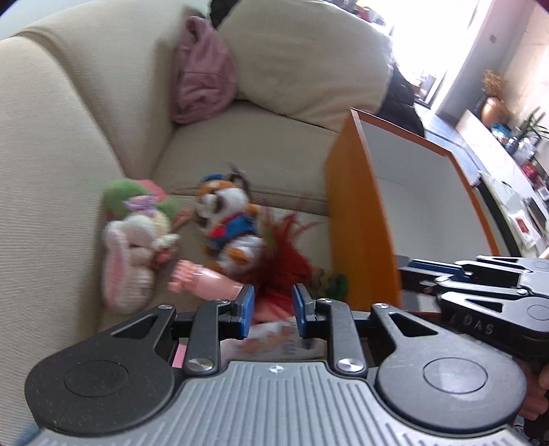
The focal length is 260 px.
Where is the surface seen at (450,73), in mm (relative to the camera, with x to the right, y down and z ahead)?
(1965, -1771, 1955)

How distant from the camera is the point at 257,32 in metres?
0.438

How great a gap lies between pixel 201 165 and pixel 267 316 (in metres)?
0.271

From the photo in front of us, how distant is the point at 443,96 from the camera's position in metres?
2.134

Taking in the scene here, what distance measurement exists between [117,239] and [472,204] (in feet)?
1.528

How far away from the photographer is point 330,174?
0.390 meters

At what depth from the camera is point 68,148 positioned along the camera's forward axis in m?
0.190

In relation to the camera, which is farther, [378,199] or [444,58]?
[444,58]

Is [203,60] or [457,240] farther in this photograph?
[203,60]

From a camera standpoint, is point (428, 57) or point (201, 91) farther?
point (428, 57)

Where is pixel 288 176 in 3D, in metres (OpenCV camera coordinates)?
(0.019, -0.085, 0.398)

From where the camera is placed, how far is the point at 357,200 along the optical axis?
0.928 feet

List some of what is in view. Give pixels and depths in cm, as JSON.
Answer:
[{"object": "white crochet bunny", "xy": [134, 247], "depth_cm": 22.1}, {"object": "plush cat", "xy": [228, 220], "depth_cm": 26.9}, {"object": "pink cloth", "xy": [202, 79], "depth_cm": 39.9}, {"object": "beige cushion", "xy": [302, 58], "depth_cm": 45.6}]

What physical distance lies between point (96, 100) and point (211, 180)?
0.192 m

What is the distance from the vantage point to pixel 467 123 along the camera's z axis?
206.8 cm

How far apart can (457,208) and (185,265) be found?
0.413m

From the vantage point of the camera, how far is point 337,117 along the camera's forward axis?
493 millimetres

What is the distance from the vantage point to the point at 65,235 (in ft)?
0.614
